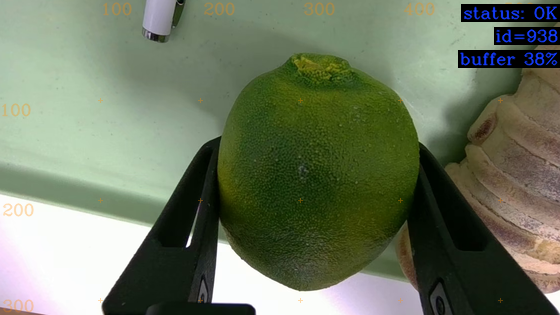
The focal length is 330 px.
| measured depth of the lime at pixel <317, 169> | 8.3 centimeters |
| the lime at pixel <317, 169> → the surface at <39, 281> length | 22.4 centimeters |
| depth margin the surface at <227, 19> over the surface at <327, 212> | 2.7 centimeters |
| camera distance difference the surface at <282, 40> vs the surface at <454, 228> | 2.3 centimeters |
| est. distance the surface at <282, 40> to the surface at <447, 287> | 9.1 centimeters |
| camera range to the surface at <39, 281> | 21.1 centimeters |
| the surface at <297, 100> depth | 8.7 centimeters |
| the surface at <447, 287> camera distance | 7.7 centimeters |
